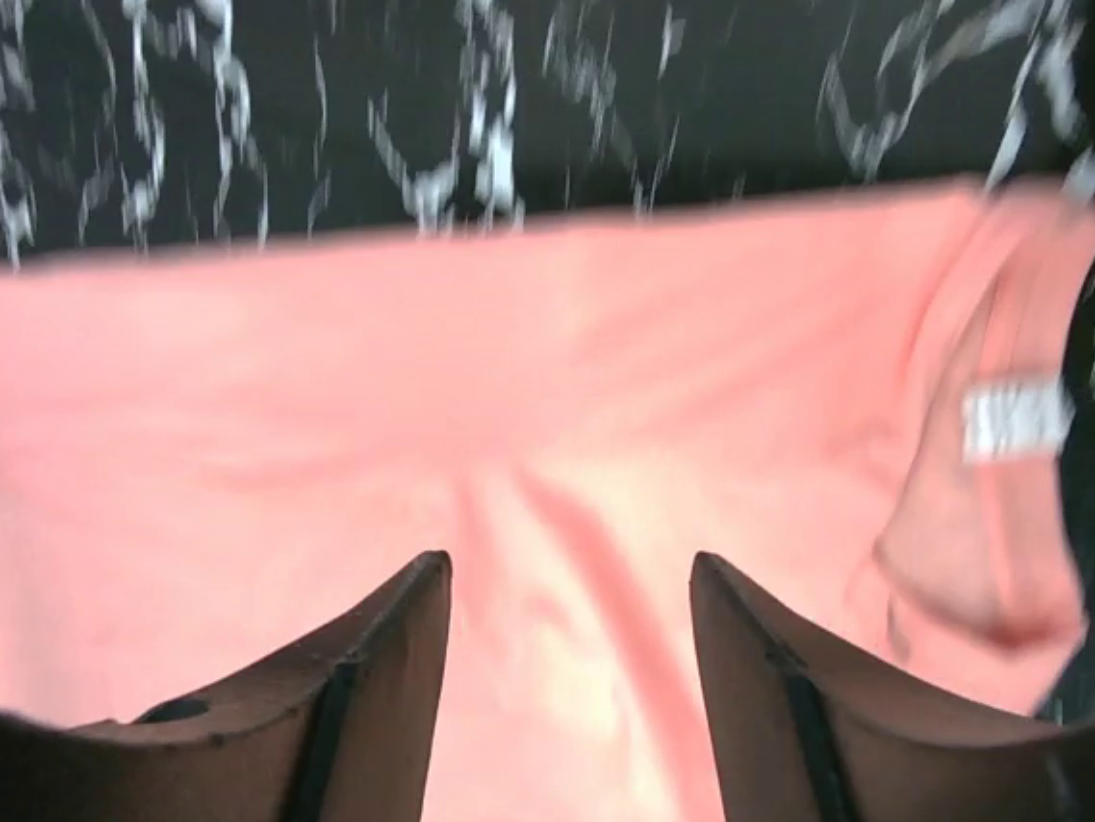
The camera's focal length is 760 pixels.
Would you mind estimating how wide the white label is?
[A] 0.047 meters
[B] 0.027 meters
[B]
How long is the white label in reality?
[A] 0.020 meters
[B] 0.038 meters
[B]
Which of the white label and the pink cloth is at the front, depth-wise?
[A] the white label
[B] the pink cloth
[A]
